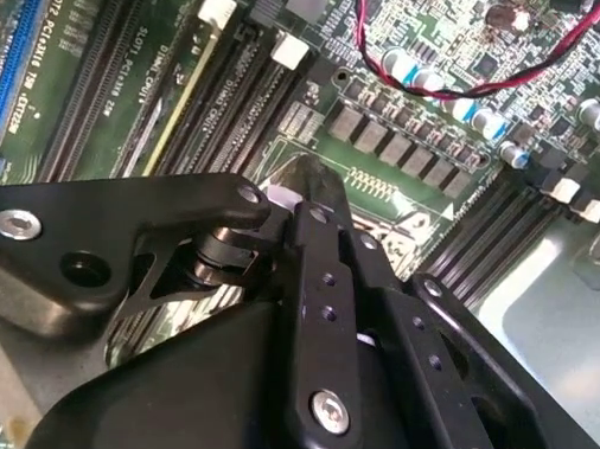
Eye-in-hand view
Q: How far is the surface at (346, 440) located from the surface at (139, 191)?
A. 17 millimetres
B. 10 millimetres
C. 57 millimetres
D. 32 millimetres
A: C
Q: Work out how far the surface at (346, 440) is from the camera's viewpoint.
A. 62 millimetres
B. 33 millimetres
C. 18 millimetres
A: A
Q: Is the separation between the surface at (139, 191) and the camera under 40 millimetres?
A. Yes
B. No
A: B
